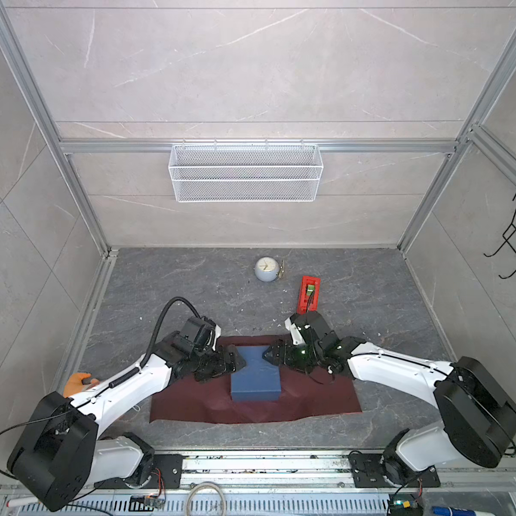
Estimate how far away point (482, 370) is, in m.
0.470
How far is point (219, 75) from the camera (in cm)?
79.7
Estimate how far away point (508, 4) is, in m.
0.700
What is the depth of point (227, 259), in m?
1.193
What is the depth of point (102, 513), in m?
0.700
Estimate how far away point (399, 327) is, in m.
1.007
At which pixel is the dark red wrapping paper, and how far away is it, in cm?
(274, 342), 79.9 cm
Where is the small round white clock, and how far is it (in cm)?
(266, 268), 111.0 cm
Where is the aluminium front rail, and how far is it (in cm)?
(248, 483), 74.2 cm
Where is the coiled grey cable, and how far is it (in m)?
(193, 486), 0.726 m
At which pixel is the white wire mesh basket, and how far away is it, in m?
(192, 178), 0.952 m
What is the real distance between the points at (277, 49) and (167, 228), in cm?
67.6
